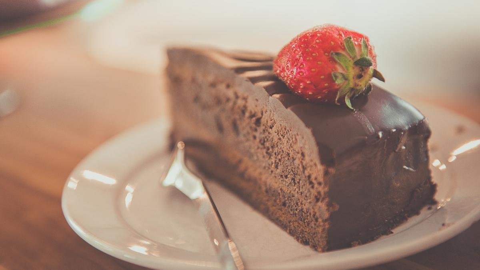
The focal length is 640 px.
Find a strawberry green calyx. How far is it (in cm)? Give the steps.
Position in the image: (354, 71)
Edges: (350, 108), (363, 38)
Size in pixels = √((363 − 350)² + (108 − 38)²) = 71 px
Actual size ≈ 2.4 cm
Distance from the camera = focal length × actual size ÷ size in pixels = 640 × 2.4 ÷ 71 = 21.6 cm
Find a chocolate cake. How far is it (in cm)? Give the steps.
Position in the image: (301, 148)
Edges: (168, 90), (427, 203)
Size in pixels = √((427 − 168)² + (203 − 90)²) = 283 px
Actual size ≈ 10.3 cm
Distance from the camera = focal length × actual size ÷ size in pixels = 640 × 10.3 ÷ 283 = 23.3 cm
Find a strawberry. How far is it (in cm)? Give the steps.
Position in the image: (328, 65)
Edges: (274, 64), (376, 66)
Size in pixels = √((376 − 274)² + (66 − 64)²) = 102 px
Actual size ≈ 3.4 cm
Distance from the camera = focal length × actual size ÷ size in pixels = 640 × 3.4 ÷ 102 = 21.3 cm
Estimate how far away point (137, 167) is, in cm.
29.3
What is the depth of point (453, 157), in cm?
26.2
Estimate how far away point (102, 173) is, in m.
0.279
